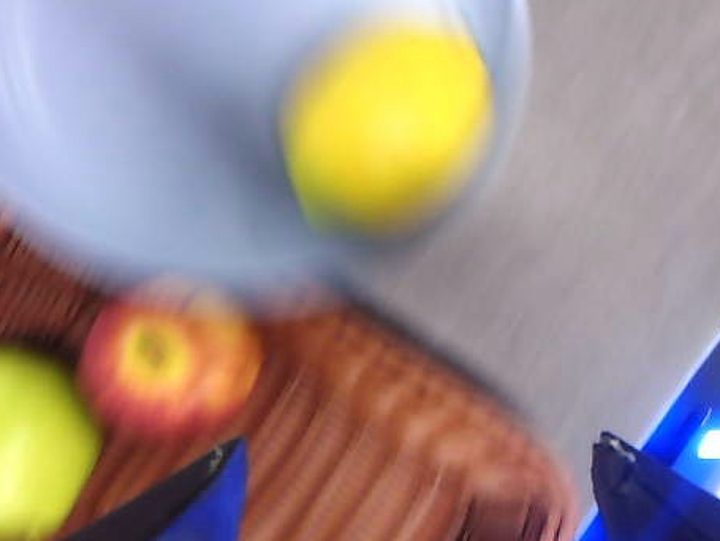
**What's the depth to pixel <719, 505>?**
Pixel <719, 505> has a depth from the camera of 0.082 m.

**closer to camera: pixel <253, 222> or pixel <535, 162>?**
The nearer to the camera, of pixel <253, 222> and pixel <535, 162>, is pixel <253, 222>.

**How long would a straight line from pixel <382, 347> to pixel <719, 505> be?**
distance from pixel <382, 347> to pixel <719, 505> is roughly 0.232 m

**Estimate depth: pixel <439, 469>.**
Along the camera's viewing axis, pixel <439, 469> is 0.347 m out.

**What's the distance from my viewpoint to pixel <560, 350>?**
From where the picture was taken, pixel <560, 350> is about 0.357 m away.

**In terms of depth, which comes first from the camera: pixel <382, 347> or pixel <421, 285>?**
Between pixel <382, 347> and pixel <421, 285>, the one more in the foreground is pixel <382, 347>.

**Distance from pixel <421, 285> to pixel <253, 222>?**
Between pixel <253, 222> and pixel <421, 285>, the distance is 0.122 m.

